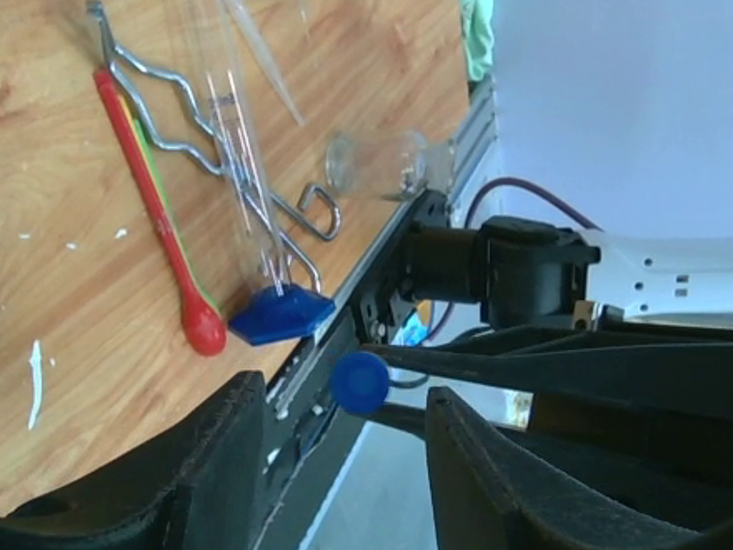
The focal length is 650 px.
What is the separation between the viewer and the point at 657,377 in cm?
17.9

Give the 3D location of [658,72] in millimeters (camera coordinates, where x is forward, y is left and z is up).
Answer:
(692, -303, 210)

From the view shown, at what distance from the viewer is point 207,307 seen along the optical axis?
0.317m

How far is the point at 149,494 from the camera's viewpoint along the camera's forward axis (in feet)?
0.249

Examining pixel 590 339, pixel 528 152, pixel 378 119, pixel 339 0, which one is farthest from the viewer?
pixel 528 152

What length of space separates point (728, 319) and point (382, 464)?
0.963 ft

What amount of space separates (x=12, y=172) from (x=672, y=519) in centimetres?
23.6

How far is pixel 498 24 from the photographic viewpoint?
734mm

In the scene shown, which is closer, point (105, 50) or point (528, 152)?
point (105, 50)

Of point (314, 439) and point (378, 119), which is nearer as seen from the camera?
point (314, 439)

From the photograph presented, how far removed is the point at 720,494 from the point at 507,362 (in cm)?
6.4

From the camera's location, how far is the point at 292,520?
42.3 cm

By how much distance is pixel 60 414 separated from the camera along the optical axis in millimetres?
253

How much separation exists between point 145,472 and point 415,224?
486 millimetres

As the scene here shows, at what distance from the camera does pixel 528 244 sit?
48.6cm

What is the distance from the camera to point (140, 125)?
0.913 feet

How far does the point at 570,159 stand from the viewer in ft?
2.582

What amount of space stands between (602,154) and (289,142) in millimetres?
498

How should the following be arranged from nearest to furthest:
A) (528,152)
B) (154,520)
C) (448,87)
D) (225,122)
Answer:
(154,520) → (225,122) → (448,87) → (528,152)

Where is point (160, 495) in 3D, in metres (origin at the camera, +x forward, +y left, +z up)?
(0.076, 0.025, -0.027)

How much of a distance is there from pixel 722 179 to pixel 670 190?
0.053 m

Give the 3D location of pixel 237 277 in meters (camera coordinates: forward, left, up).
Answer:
(0.353, 0.070, -0.002)

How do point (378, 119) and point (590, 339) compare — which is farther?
point (378, 119)
